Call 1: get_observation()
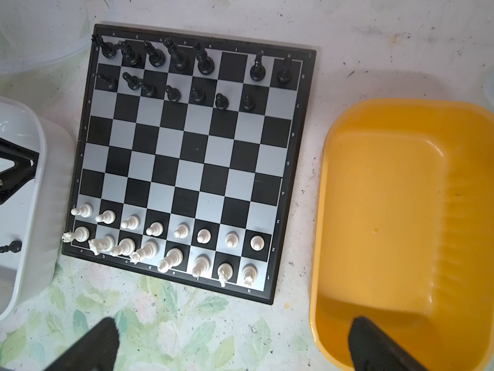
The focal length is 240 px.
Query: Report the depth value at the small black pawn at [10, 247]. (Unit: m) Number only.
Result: 0.306
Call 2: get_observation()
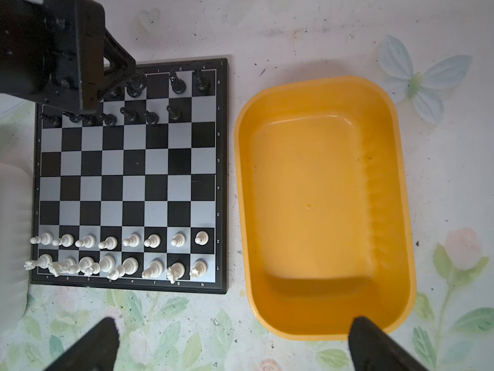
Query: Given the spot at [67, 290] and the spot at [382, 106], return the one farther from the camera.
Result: spot at [67, 290]
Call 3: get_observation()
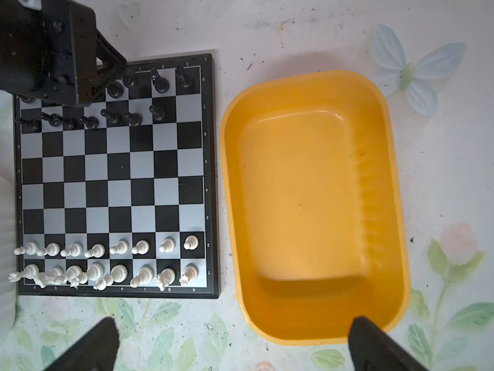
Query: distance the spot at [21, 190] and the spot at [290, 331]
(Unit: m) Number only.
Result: 0.385
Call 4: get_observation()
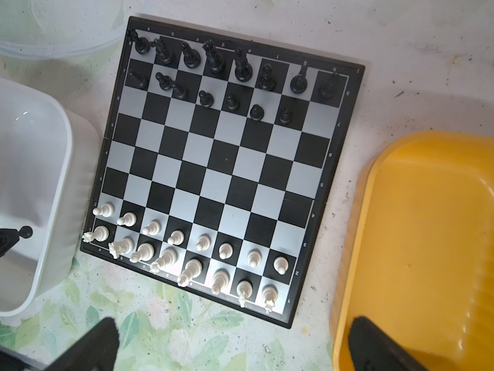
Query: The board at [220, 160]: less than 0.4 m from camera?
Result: Yes
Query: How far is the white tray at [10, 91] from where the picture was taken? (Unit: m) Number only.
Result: 0.267
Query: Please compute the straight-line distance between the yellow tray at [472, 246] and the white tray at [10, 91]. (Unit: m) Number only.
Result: 0.539
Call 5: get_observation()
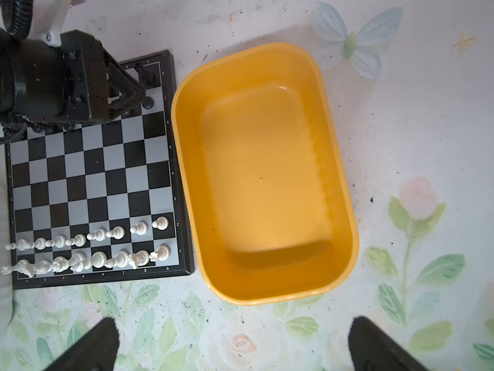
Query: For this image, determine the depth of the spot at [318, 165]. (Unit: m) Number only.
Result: 0.298
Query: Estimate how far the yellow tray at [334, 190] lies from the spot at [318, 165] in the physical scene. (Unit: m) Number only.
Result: 0.049
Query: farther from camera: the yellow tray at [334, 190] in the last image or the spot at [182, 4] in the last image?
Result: spot at [182, 4] in the last image
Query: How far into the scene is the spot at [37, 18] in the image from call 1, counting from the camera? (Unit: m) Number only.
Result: 0.327
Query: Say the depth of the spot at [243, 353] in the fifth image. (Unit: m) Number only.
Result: 0.301
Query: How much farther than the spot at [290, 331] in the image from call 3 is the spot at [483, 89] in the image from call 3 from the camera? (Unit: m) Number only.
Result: 0.049
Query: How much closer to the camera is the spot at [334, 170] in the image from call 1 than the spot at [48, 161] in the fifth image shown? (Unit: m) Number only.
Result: 0.045
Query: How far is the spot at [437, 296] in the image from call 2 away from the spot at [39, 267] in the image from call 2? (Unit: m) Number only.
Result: 0.518
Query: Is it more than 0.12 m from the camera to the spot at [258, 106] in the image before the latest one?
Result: Yes
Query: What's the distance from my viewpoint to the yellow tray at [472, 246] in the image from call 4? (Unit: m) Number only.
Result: 0.267
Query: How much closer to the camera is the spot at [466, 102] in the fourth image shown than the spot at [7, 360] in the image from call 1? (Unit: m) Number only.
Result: 0.048
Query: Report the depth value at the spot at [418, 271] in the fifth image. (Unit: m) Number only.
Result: 0.285
